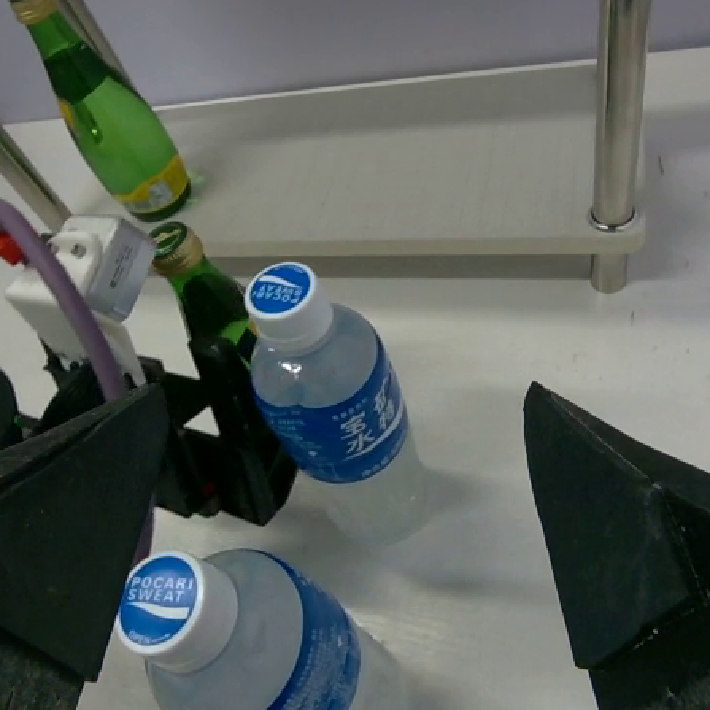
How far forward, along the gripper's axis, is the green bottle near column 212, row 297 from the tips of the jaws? ~14.7 centimeters
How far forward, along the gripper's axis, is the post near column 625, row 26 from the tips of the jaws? ~22.4 centimeters
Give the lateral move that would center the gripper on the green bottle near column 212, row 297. left by 7.9 centimeters
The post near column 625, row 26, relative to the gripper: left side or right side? right
